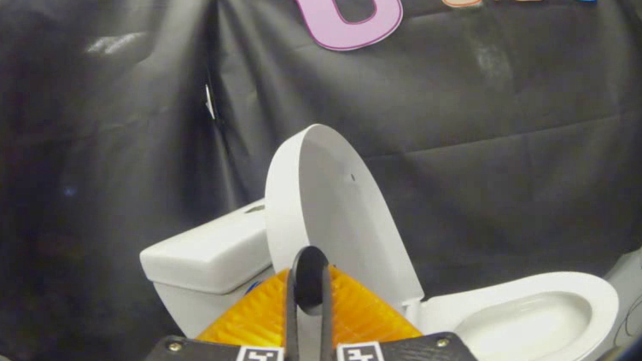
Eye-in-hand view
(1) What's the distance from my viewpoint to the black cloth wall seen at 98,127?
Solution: Roughly 40.1 centimeters.
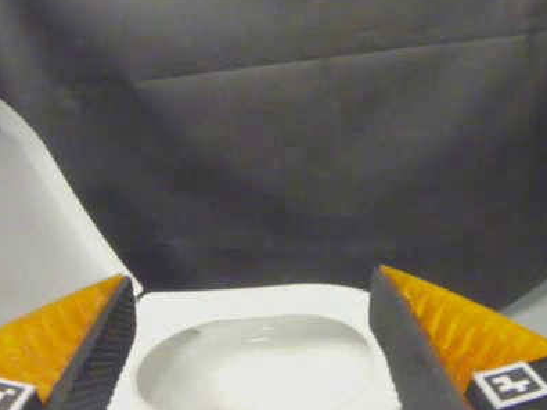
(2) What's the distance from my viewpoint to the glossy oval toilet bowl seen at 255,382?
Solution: Roughly 50.5 centimeters.
